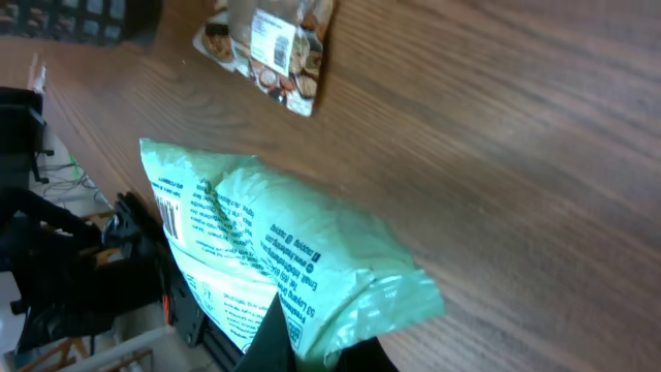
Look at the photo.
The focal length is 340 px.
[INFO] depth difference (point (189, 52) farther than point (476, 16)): 18 cm
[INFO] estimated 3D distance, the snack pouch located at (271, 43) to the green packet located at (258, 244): 23 cm
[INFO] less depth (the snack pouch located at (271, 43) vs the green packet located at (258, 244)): The green packet
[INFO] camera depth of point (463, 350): 24 cm
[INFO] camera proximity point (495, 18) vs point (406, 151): Point (495, 18)
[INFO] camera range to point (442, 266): 24 cm
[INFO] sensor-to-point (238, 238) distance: 10 cm
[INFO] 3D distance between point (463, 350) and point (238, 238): 21 cm
